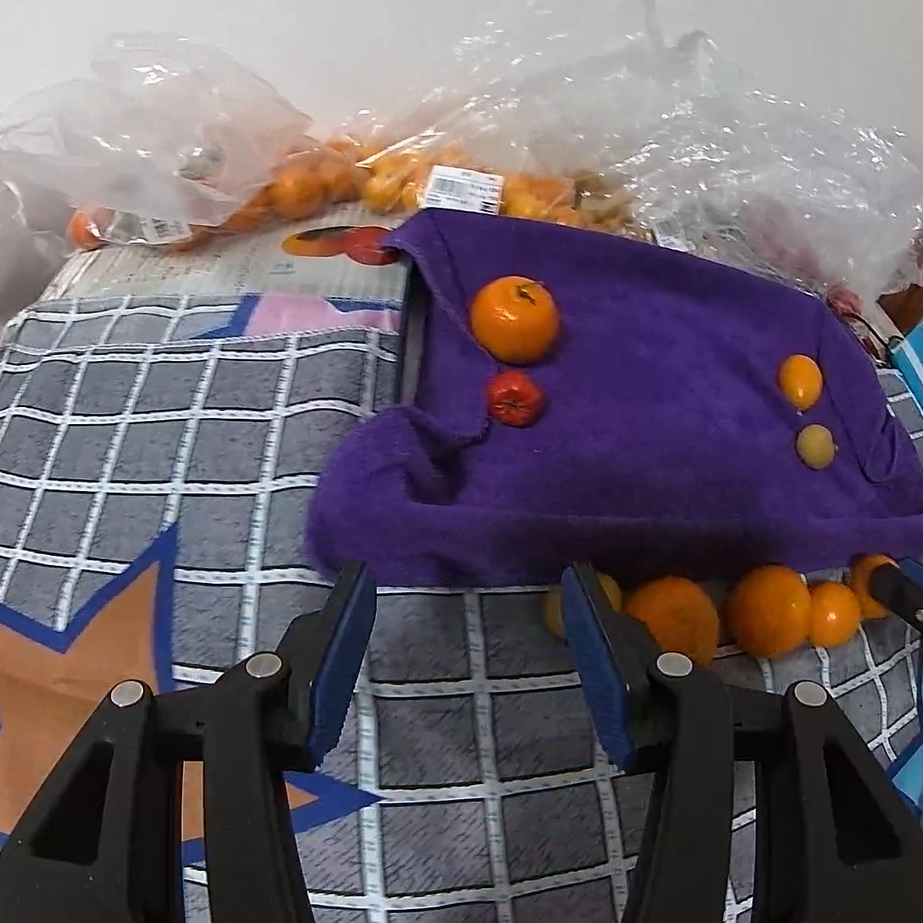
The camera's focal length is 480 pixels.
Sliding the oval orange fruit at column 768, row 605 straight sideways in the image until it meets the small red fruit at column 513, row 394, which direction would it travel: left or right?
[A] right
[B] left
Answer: B
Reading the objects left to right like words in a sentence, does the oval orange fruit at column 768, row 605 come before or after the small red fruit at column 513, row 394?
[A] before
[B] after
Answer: B
